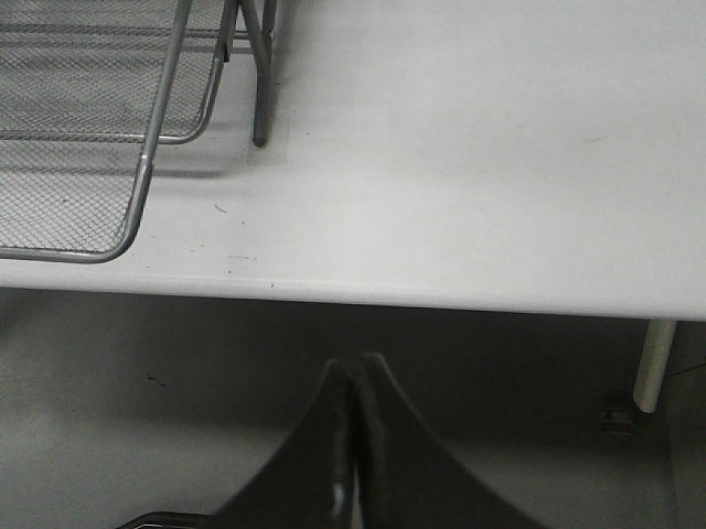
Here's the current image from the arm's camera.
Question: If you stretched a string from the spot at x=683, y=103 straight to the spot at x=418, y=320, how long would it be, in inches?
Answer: About 26.8in.

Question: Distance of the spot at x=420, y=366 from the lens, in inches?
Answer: About 40.7in.

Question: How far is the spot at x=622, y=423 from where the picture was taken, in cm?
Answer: About 96.6cm.

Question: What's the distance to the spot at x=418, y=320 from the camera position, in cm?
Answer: About 103.0cm.

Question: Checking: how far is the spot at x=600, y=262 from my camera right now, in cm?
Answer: About 36.1cm.

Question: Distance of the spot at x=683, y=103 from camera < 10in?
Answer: No.

